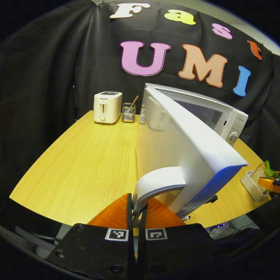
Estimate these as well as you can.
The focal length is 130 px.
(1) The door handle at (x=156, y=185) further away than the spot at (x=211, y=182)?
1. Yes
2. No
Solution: 1
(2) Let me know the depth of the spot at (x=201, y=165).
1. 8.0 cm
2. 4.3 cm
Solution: 1
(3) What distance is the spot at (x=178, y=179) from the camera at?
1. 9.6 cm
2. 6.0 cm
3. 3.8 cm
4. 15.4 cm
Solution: 1
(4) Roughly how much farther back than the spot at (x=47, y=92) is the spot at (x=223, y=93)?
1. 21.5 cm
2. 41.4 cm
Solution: 1
